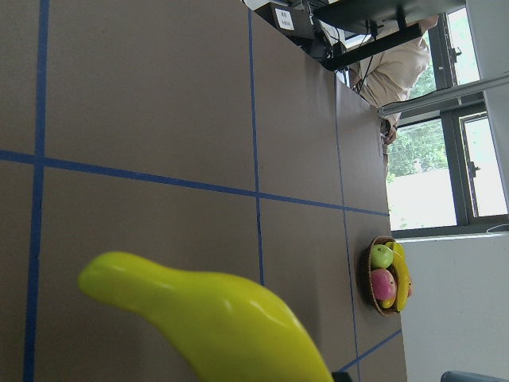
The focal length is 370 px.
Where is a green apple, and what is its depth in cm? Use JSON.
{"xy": [382, 255], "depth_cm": 105.0}
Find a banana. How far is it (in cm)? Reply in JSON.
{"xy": [398, 263], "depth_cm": 111.8}
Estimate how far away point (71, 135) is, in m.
0.428
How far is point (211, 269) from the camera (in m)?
0.579
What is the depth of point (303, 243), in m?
0.817
